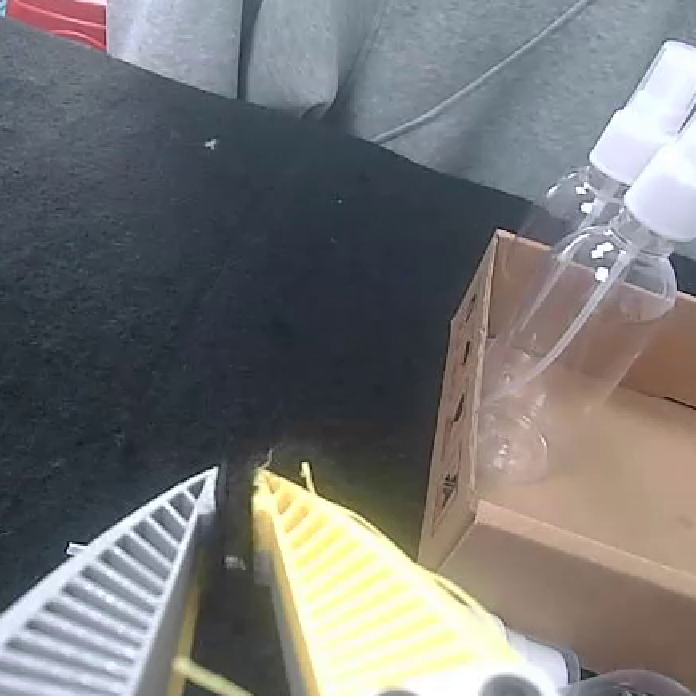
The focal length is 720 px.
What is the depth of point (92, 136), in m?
0.384
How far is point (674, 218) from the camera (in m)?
0.230
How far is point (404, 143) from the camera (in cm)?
56.9
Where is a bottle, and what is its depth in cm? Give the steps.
Pixel: (594, 306)
Endpoints: (561, 239), (667, 312)
Span in pixels = sqrt((667 - 561)^2 + (312 - 239)^2) = 129 px
Physical span ≈ 4.5 cm
Distance from the camera = focal length * physical span / span in pixels = 720 * 4.5 / 129 = 25.1 cm
